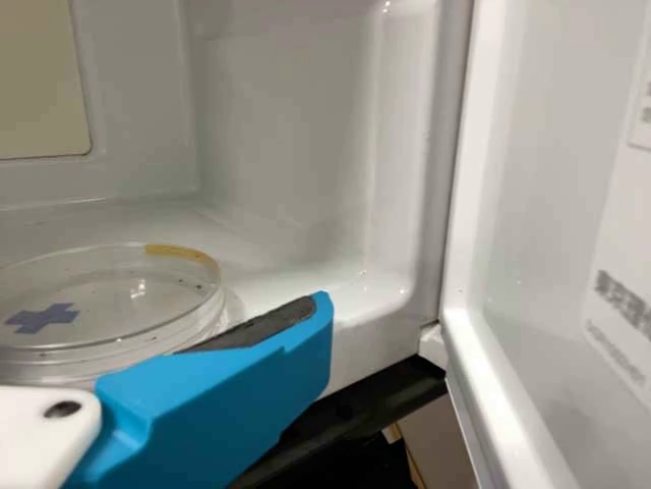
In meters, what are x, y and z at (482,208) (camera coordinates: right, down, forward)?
(0.058, -0.013, 0.171)

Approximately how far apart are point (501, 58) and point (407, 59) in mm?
48

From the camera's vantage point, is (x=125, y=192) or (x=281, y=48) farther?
(x=125, y=192)

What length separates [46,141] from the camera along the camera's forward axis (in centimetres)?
32.5

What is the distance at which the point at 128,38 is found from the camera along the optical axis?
0.327 metres

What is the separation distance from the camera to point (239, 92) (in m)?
0.309

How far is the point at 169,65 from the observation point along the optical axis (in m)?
0.346

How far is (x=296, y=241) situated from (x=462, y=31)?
6.04 inches

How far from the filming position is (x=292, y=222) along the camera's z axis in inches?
11.30

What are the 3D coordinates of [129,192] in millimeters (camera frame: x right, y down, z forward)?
(-156, -41, 366)

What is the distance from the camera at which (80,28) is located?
0.311m

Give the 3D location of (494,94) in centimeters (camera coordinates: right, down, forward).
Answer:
(5.8, -5.1, 15.9)

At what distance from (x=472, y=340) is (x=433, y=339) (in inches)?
2.14

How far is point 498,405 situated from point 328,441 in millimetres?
92

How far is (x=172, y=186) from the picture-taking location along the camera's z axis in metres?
0.379

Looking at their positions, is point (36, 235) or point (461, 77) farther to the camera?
point (36, 235)

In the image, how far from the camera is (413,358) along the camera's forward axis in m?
0.235

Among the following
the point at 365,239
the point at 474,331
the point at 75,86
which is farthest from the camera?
the point at 75,86

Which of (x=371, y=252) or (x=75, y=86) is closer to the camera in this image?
(x=371, y=252)

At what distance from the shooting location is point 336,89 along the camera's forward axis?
0.232 meters

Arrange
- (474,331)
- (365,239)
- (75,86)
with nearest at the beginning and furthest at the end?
(474,331), (365,239), (75,86)

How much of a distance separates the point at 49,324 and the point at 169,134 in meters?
0.214

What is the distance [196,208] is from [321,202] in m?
0.137
